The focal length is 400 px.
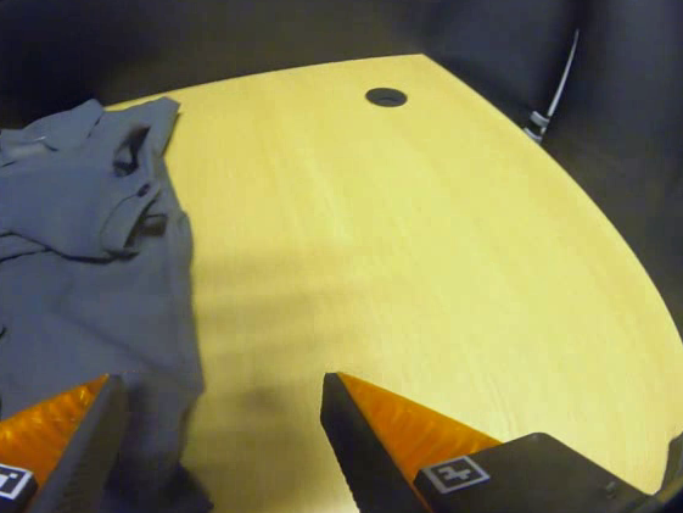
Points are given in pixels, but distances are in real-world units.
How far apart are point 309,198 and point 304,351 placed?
16.8 centimetres

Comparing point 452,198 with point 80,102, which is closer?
point 452,198

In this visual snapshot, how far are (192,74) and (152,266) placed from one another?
36.6 cm

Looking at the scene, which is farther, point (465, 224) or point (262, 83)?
point (262, 83)

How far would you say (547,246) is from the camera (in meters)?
0.329

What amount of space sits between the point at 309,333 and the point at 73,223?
0.753 ft

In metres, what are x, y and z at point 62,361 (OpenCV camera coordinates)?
(-0.198, 0.097, 0.228)

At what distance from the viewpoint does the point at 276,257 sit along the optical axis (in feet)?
1.046

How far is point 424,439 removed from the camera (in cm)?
10.5

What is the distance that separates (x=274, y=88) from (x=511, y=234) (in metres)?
0.386

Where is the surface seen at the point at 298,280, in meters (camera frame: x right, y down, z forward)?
(-0.033, 0.022, 0.305)

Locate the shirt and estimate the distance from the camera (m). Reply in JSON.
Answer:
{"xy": [48, 256], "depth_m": 0.288}

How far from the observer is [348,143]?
417mm

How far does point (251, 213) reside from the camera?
0.349 meters

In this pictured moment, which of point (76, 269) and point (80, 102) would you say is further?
point (80, 102)

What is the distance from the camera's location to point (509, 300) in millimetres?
296

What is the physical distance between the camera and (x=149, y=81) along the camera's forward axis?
45.9 cm

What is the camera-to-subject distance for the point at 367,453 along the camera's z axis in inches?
4.03
